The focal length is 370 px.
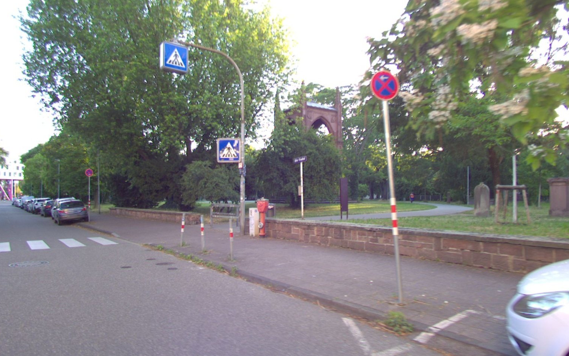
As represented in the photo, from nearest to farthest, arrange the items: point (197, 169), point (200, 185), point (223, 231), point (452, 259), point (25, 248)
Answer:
point (452, 259)
point (25, 248)
point (223, 231)
point (200, 185)
point (197, 169)

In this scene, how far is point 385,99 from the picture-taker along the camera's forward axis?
20.3ft

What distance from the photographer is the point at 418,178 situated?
79.0 m

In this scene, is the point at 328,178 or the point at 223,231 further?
the point at 328,178

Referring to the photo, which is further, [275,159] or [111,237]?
[275,159]

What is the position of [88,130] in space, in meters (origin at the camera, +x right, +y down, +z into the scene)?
(-13.58, -3.23, 25.51)

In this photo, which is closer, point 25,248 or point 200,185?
point 25,248

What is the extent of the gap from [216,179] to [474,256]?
13.4 metres

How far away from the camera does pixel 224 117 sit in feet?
82.8

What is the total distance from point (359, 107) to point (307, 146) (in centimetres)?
2140

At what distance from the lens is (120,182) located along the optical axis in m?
33.8

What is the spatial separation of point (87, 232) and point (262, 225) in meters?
10.8

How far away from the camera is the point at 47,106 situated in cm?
2369

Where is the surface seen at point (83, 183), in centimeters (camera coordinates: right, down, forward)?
(-2492, 73, 4537)

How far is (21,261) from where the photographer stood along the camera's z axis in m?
8.60

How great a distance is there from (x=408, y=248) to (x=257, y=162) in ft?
65.7

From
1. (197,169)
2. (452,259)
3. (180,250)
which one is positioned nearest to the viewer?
(452,259)

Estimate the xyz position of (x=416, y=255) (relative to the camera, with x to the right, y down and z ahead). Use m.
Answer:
(2.82, 1.60, 8.04)

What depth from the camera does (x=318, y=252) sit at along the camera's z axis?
361 inches

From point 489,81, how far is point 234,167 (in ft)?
62.5

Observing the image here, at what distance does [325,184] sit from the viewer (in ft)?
89.2

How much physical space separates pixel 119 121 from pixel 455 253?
923 inches

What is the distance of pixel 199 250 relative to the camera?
392 inches
